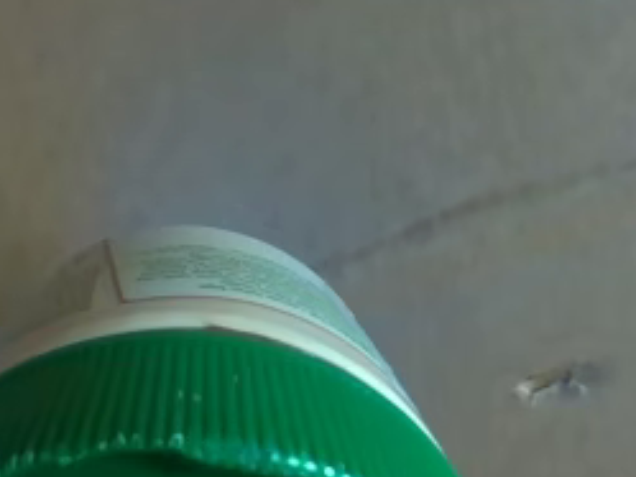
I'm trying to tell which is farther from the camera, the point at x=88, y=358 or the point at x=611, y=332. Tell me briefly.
Farther: the point at x=611, y=332

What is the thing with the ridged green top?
It is a pale labelled container, like a jar or bottle, with a green screw cap.

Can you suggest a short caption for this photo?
Green-capped container against a marked grey surface

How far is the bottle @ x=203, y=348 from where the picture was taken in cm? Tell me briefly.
Roughly 8.1 cm.

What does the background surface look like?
It is a plain greyish-brown surface with a dark, crack-like line running across it.

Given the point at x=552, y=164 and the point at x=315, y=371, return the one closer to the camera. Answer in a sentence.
That would be the point at x=315, y=371.

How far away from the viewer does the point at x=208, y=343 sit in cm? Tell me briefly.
8.3 cm from the camera.

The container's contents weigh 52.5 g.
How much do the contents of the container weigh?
52.5 g

